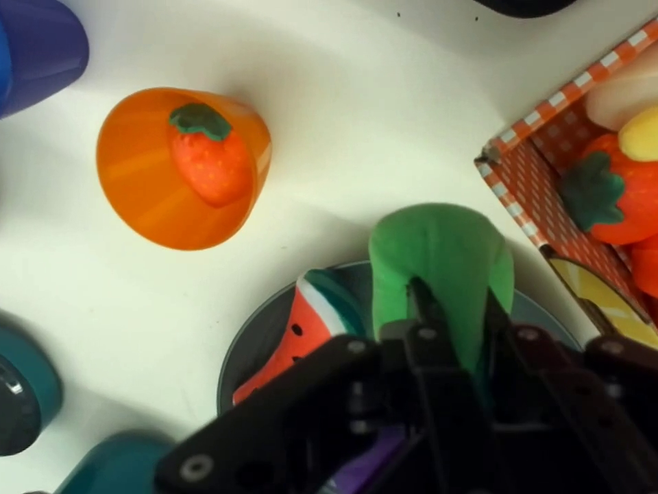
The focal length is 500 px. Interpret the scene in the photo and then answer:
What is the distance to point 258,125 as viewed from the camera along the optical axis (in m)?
0.275

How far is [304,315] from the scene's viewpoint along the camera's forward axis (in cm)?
27.6

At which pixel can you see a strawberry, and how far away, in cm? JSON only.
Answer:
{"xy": [214, 171], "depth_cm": 26.3}

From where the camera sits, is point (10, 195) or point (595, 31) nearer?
point (595, 31)

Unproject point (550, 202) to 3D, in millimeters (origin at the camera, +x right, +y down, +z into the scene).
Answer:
(105, -21, 233)

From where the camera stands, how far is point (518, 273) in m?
0.306

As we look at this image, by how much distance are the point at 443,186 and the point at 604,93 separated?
9.8cm

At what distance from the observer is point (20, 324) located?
38.6cm

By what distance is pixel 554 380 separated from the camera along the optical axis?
99 mm

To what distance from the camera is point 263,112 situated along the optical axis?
298 millimetres

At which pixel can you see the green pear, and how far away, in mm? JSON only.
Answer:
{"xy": [440, 239], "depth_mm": 148}

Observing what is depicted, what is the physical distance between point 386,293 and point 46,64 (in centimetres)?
22.0

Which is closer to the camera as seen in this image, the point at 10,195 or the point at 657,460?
the point at 657,460

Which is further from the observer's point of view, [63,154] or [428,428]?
[63,154]

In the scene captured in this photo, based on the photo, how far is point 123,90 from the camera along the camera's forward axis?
0.306 meters

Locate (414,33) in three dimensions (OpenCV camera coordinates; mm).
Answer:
(46, -114, 269)

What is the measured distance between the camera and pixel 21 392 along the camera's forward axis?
0.373 metres

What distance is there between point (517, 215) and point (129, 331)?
0.290m

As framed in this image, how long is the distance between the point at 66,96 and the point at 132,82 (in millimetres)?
44
